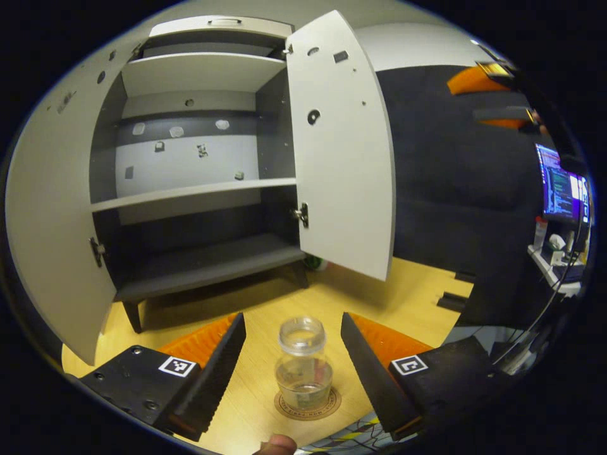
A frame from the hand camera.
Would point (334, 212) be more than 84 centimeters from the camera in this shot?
No.
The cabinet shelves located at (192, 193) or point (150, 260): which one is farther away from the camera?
Point (150, 260).
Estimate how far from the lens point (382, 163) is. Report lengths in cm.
28.1 centimeters.
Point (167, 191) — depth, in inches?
12.0 inches.
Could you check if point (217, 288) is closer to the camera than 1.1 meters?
Yes.
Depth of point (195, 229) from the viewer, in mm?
579 millimeters.
